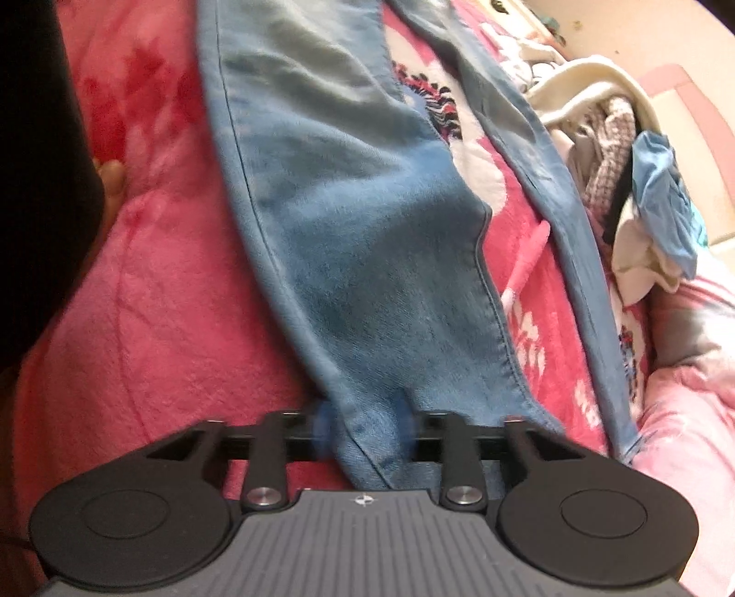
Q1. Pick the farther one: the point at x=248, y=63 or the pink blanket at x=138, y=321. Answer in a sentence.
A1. Comparing how far the point at x=248, y=63 and the pink blanket at x=138, y=321 are from the camera, the farther is the point at x=248, y=63.

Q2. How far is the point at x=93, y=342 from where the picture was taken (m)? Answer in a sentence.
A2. The point at x=93, y=342 appears at a camera distance of 0.109 m.

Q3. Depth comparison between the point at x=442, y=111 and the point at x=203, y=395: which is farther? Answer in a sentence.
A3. Measured from the camera, the farther of the point at x=442, y=111 and the point at x=203, y=395 is the point at x=442, y=111.

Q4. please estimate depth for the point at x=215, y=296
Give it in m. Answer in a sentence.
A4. The picture puts the point at x=215, y=296 at a depth of 0.137 m.

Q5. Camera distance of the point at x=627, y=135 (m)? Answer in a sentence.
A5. The distance from the camera to the point at x=627, y=135 is 0.304 m.

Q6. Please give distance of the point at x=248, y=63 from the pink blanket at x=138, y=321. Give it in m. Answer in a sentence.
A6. In the real scene, the point at x=248, y=63 and the pink blanket at x=138, y=321 are separated by 0.158 m, point to point.

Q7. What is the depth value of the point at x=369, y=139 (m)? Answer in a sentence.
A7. Relative to the camera, the point at x=369, y=139 sits at a depth of 0.182 m.

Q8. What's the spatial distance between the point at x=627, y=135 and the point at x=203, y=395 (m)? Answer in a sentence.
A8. A string stretched from the point at x=627, y=135 to the point at x=203, y=395 would measure 0.517 m.

